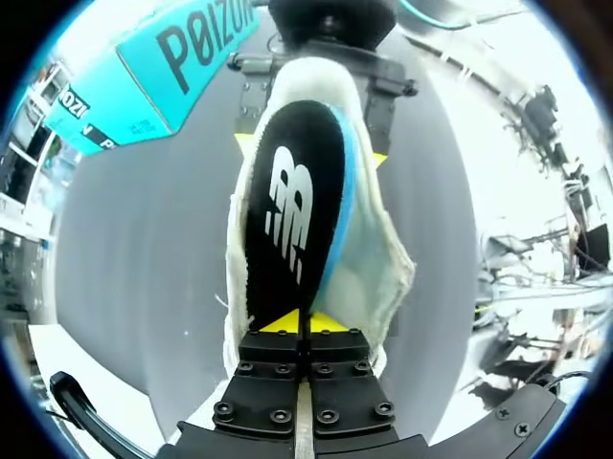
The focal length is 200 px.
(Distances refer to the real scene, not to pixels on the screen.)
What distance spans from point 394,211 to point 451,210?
0.09 m

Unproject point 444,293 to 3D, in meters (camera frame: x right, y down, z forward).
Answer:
(0.151, 0.064, 0.177)

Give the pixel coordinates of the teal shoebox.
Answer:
(164, 67)

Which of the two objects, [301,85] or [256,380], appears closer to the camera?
[256,380]

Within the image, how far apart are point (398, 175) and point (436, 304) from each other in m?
0.15

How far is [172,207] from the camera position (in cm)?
17.8

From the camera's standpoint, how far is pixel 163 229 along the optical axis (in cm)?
17.3

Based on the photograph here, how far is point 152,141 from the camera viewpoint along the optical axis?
194mm

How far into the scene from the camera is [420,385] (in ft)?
0.50

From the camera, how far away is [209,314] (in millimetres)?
161

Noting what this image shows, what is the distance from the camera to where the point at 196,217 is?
0.18 metres

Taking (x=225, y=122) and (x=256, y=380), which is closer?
(x=256, y=380)

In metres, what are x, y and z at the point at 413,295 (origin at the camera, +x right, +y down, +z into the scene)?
(0.106, 0.061, 0.174)

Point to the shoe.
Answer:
(388, 277)

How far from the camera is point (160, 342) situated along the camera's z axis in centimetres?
14.9

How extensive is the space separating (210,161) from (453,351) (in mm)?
356

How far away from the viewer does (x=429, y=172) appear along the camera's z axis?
0.669ft

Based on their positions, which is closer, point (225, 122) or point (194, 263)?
point (194, 263)

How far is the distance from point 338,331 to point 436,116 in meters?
0.33

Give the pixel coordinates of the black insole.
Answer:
[292,211]
